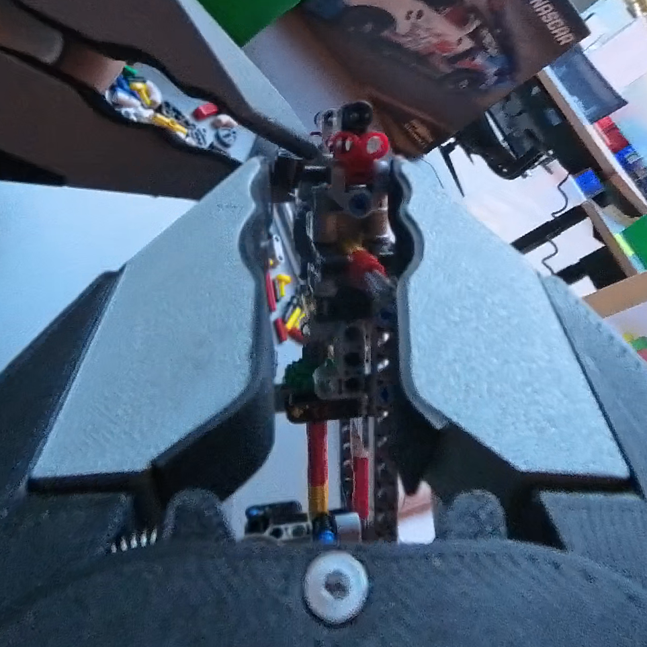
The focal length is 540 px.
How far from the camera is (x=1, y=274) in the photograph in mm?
237

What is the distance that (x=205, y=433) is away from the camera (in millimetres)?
72

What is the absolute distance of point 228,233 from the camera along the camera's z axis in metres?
0.102

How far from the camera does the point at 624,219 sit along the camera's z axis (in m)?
2.010

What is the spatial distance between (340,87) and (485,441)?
2.114 feet

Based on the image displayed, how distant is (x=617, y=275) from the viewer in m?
1.764

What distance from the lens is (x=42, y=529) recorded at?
0.064 meters

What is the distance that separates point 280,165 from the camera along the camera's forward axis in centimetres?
14.0

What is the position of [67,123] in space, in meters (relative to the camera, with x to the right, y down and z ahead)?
(-0.070, -0.055, 0.141)

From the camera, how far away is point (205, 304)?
3.49 inches

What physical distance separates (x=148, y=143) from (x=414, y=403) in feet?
0.359

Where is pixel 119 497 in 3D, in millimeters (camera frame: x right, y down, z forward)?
(-23, 19, 67)

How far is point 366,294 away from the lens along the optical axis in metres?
0.151

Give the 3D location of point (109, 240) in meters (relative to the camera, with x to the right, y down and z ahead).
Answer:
(-0.113, -0.046, 0.286)
